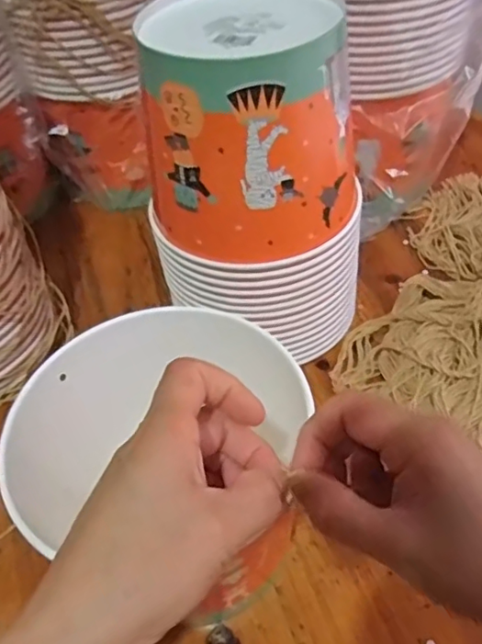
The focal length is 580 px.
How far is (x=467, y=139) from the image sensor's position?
27.44 inches

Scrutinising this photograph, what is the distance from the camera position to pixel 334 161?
38.8cm

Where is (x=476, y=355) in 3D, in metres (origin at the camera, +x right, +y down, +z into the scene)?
(0.180, 0.025, 0.436)

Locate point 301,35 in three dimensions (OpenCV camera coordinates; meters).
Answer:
(0.037, -0.174, 0.361)

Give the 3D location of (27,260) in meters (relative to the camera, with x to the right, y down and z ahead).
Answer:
(-0.177, -0.051, 0.487)

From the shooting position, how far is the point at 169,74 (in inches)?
13.45

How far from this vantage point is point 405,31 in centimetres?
48.5

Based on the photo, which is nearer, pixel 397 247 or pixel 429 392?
pixel 429 392

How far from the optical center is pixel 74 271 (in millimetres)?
609

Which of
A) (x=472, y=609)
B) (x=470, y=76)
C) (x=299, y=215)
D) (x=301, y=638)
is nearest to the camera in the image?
(x=472, y=609)

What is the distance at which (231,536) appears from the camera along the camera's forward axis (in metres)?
0.21

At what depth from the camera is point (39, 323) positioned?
20.17 inches

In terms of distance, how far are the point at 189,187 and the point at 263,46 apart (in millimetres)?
95

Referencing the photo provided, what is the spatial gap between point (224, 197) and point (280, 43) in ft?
0.32

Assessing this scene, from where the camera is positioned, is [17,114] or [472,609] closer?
[472,609]

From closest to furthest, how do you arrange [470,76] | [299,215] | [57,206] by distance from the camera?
[299,215] → [470,76] → [57,206]

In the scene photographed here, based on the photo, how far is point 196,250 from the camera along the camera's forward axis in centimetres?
41.6

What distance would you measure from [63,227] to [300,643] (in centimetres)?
50.2

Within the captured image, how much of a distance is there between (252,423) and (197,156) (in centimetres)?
18.4

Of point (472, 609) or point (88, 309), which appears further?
point (88, 309)

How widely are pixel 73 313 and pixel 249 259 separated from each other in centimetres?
22.9

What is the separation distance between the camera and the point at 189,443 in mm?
226

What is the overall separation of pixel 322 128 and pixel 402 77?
191mm
